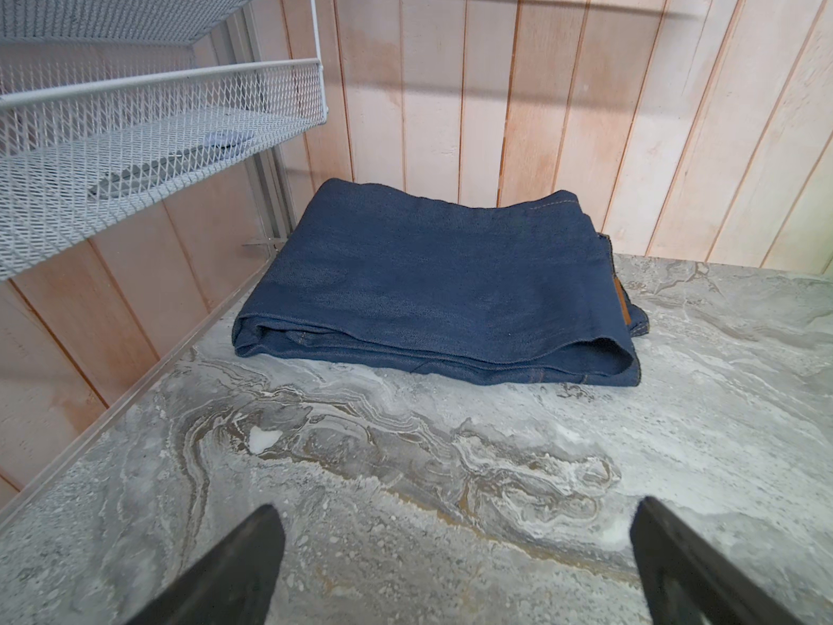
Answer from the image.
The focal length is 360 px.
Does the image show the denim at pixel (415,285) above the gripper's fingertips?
Yes.
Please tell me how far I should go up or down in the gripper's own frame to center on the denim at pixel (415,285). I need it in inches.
Move the gripper 1.4 inches down.
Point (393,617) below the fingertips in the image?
Yes.
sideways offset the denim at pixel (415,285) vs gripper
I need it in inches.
Close to 1.3 inches left.
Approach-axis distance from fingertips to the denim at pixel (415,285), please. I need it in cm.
It's 24.4 centimetres.
